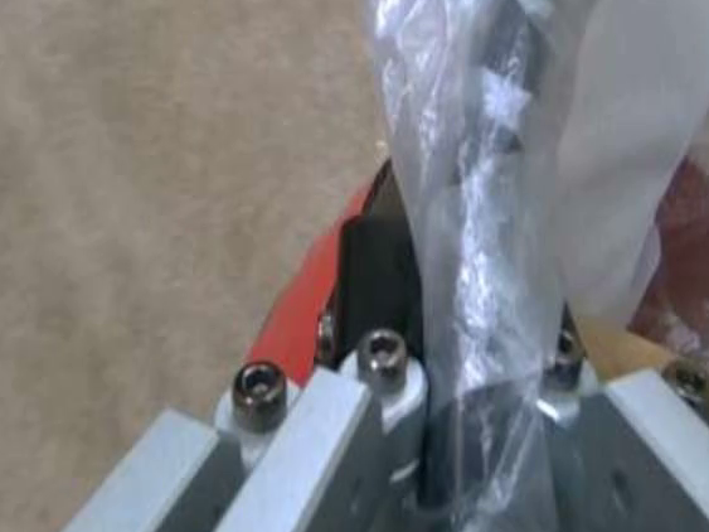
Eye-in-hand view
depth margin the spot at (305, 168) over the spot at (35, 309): 99 mm.
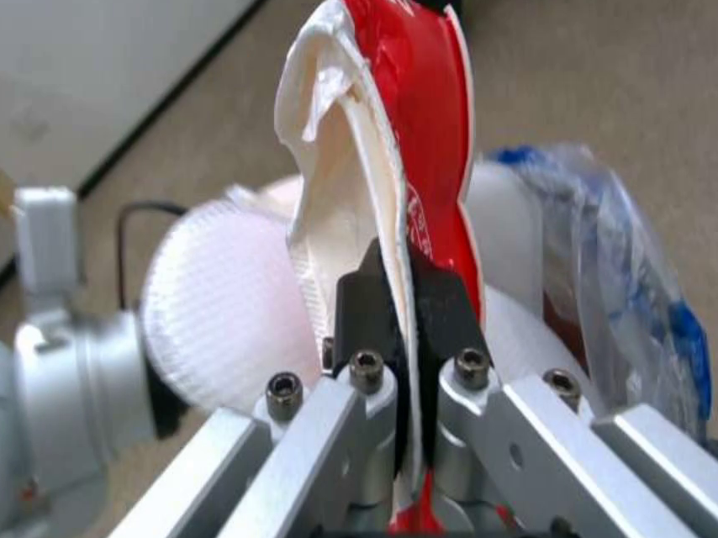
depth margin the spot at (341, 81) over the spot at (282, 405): 39 mm.
